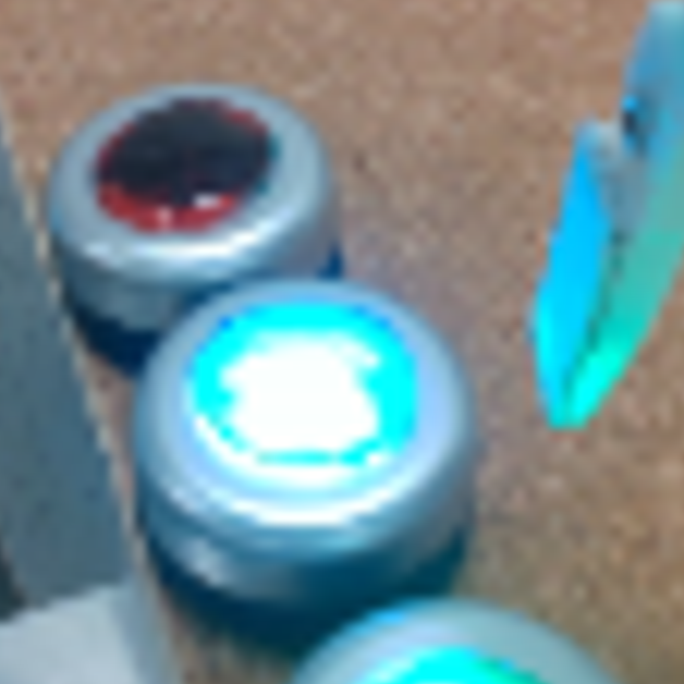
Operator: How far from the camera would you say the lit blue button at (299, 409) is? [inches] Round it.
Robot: 10 inches
